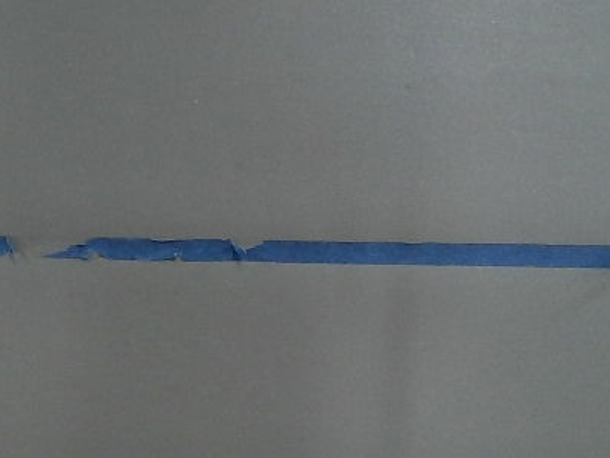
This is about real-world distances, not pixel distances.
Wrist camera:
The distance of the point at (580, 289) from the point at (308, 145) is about 0.134m.
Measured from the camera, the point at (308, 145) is 0.316m away.
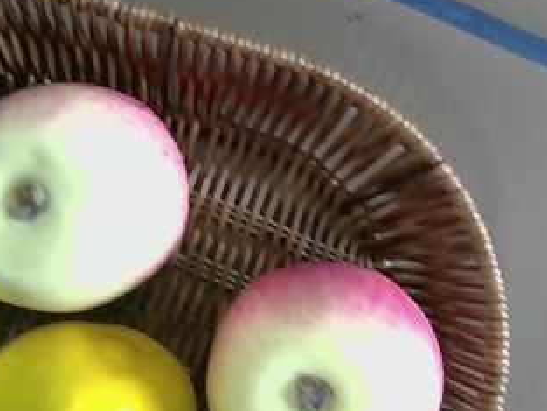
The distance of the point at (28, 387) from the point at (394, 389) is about 0.118m.
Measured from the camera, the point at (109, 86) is 0.317m away.
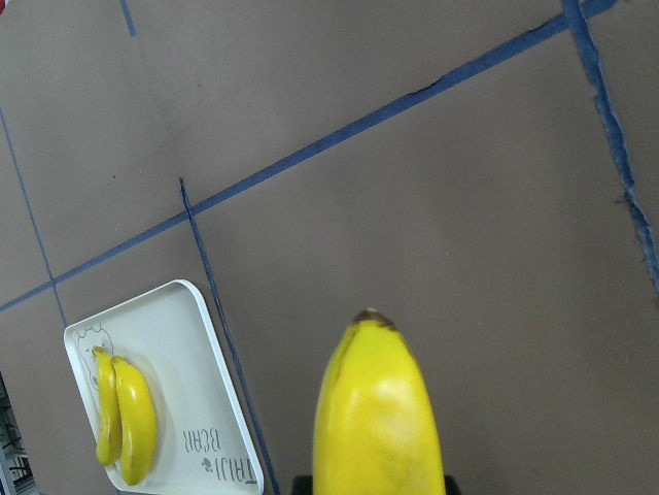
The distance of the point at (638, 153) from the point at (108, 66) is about 0.554m.
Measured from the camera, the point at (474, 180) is 0.328m away.
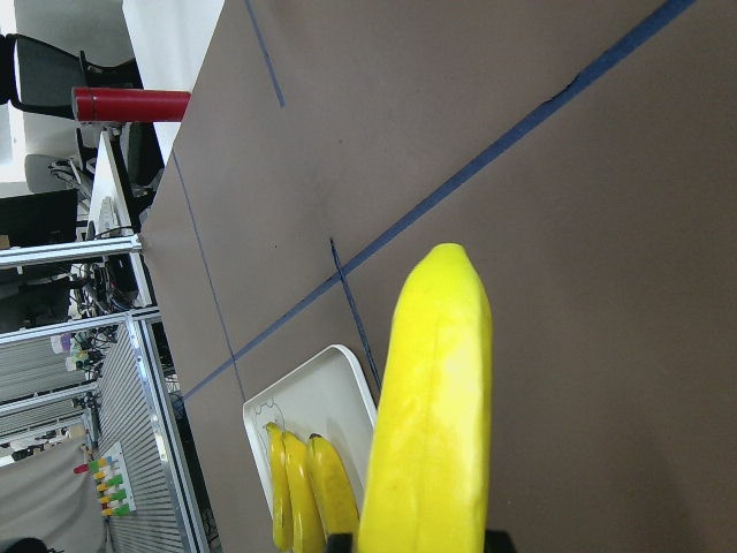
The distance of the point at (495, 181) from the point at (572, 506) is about 0.229m.
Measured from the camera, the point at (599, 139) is 0.307m away.
